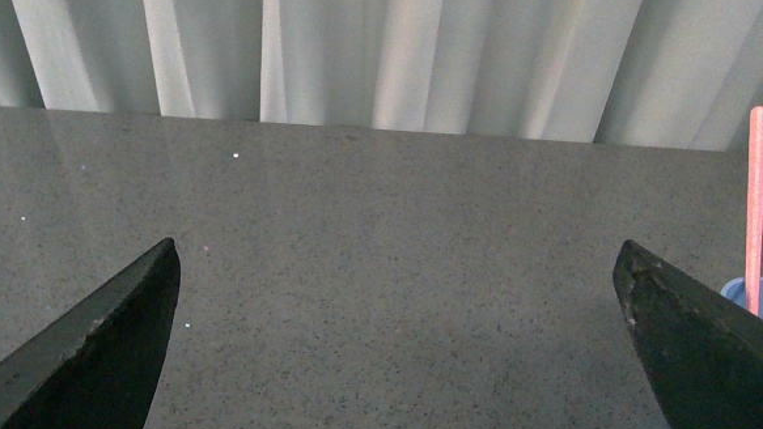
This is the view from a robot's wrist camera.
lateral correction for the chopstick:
26cm to the right.
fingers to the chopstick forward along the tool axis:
17cm.
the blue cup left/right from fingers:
25cm to the right.
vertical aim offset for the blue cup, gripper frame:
18cm down.
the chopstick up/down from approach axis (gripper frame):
17cm down.
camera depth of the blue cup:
34cm.
